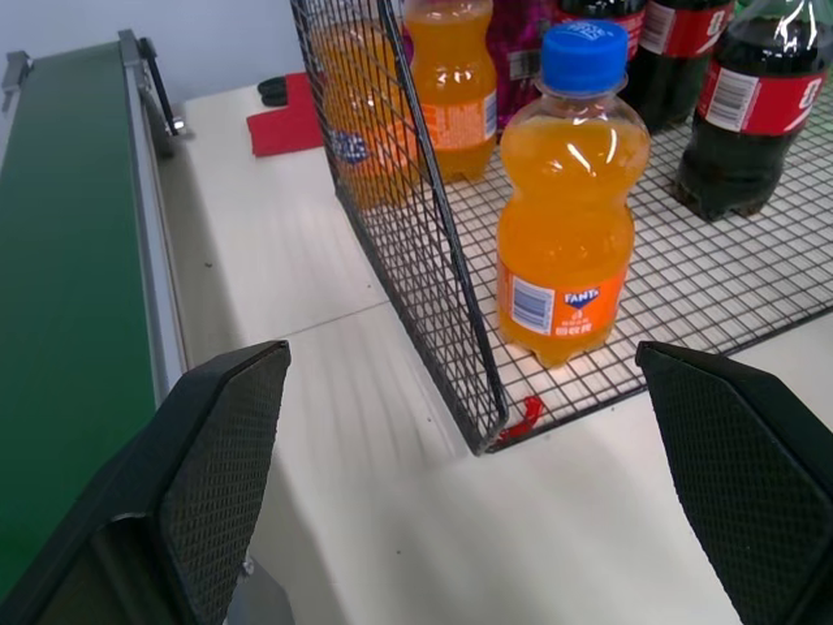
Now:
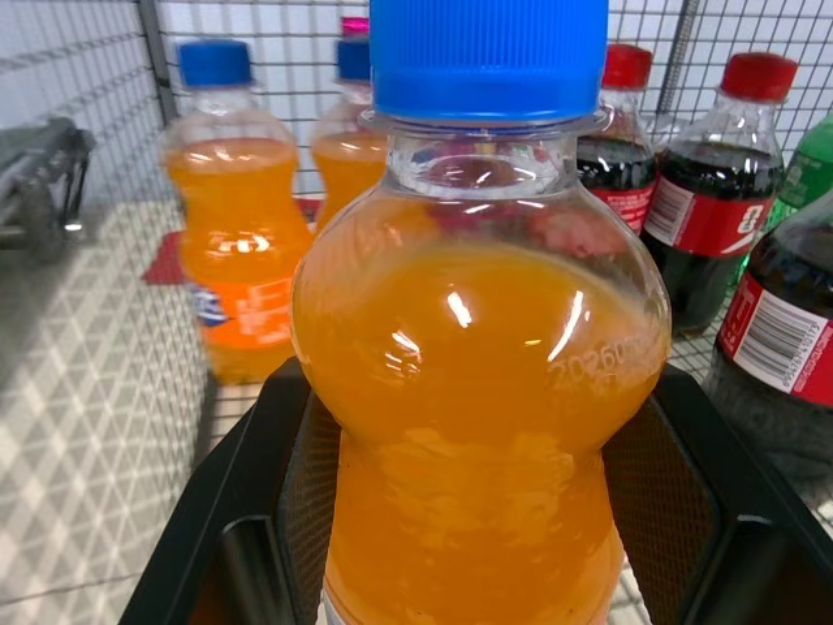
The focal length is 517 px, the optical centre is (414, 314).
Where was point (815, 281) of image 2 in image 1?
[751, 56]
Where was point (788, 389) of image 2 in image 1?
[738, 129]
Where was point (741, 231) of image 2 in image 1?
[709, 33]
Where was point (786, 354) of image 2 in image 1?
[736, 107]
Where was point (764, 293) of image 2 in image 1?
[722, 70]
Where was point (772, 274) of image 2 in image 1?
[726, 56]
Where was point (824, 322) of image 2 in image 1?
[756, 80]
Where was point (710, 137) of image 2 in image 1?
out of view
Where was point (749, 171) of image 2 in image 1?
out of view
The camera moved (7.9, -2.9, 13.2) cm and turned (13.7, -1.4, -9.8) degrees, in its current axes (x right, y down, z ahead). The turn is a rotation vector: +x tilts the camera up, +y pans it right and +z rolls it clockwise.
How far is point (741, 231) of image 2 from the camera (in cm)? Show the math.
Match in image 1: (709, 33)
Lens distortion: small
With the camera's turn undone = (709, 33) rotated by (-13.7, 1.4, 9.8) degrees = (732, 223)
Parallax in x = 732 - 741 = -9 px, too small to triangulate
Estimated depth ≈ 26.2 cm
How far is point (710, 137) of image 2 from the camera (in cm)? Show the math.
Match in image 1: out of view, so can't triangulate
Estimated depth ≈ 25.8 cm
